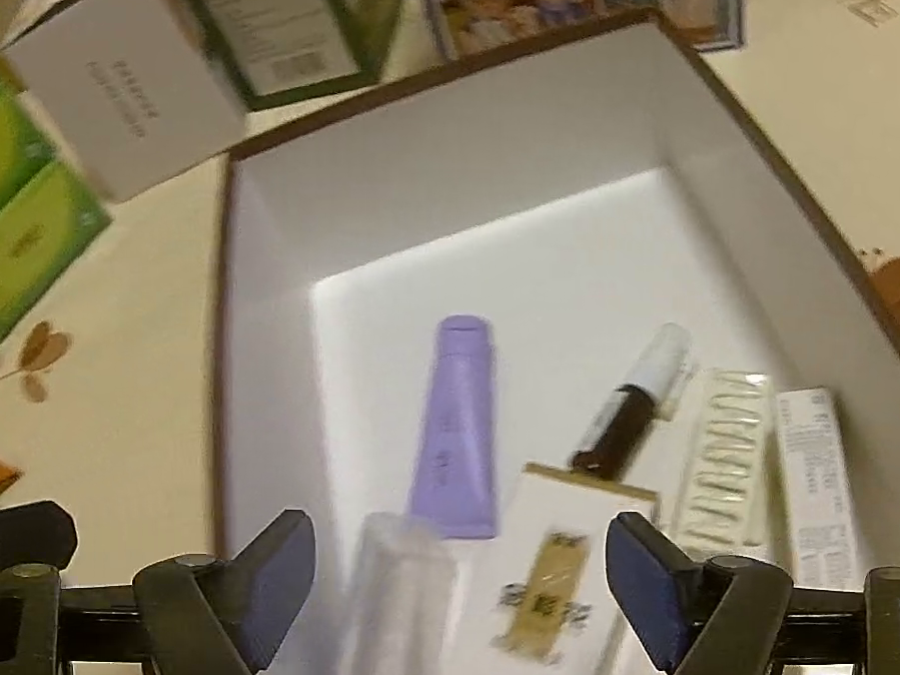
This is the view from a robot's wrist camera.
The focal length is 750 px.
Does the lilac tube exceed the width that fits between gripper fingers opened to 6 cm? No
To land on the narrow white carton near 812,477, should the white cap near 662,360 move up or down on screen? down
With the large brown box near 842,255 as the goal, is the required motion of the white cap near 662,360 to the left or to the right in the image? right
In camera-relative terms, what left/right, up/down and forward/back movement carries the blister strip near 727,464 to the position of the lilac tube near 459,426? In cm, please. 10.8 to the left; 0.9 up; 7.4 forward
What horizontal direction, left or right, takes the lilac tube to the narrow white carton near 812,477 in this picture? right
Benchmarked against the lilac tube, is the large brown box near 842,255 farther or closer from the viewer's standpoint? closer
